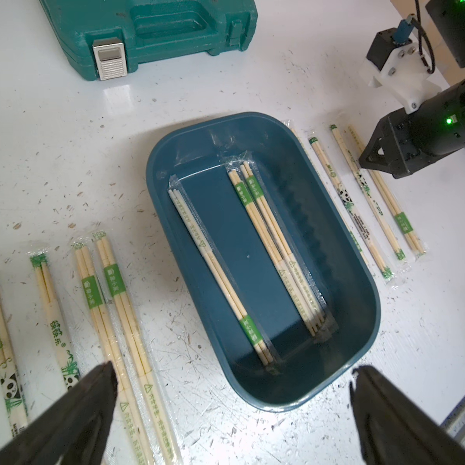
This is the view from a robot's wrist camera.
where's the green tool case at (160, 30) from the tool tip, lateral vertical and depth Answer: left 3.7 in, then up 6.0 in, then forward 13.0 in
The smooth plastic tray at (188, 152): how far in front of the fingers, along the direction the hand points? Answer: 8.5 in
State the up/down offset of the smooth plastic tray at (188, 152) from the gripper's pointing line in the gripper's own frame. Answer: up 1.3 in
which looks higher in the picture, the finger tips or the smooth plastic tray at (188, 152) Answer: the smooth plastic tray at (188, 152)
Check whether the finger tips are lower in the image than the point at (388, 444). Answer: no
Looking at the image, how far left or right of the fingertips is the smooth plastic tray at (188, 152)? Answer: left 2.0 in
